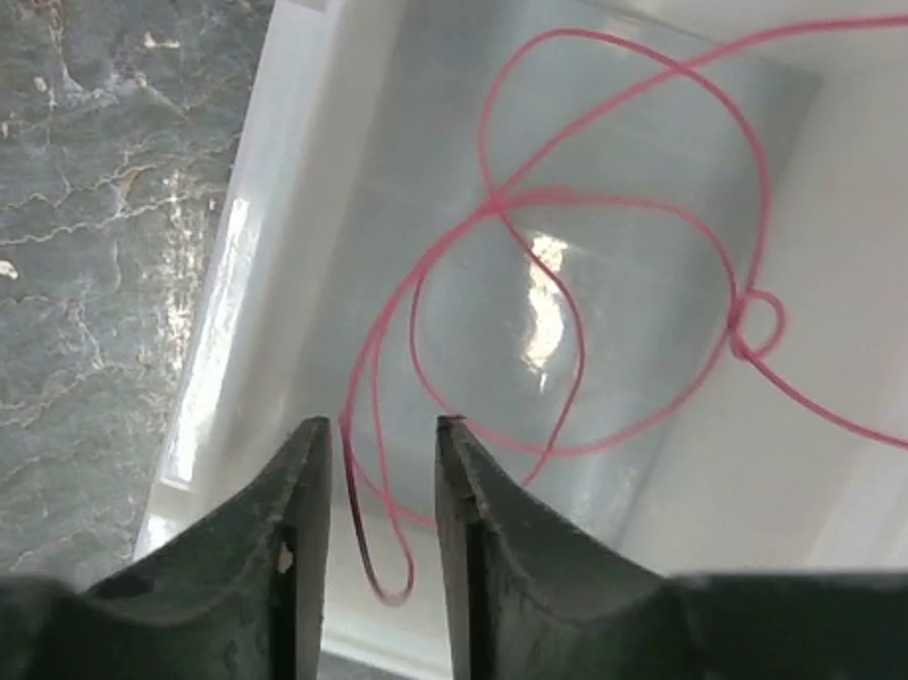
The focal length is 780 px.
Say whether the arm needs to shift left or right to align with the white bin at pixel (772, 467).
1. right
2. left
1. right
